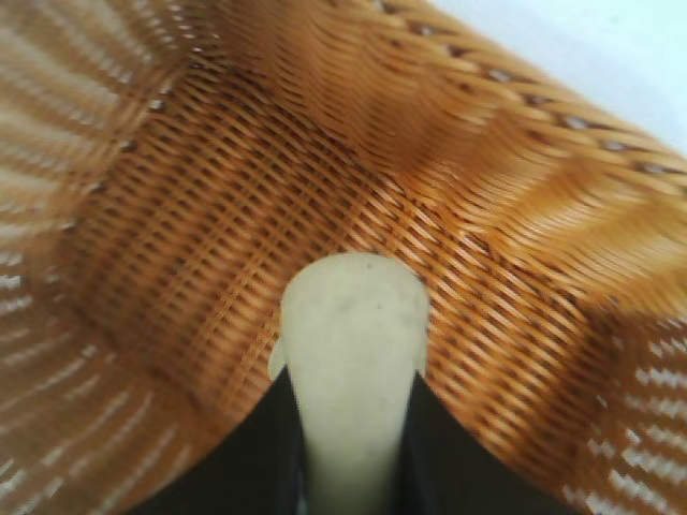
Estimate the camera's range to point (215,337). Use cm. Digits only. 24.7
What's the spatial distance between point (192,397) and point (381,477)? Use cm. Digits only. 17.5
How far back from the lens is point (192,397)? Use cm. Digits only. 24.4
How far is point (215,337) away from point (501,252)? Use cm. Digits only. 13.6
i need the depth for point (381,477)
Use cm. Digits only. 8.8
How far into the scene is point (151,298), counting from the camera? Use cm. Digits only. 24.9
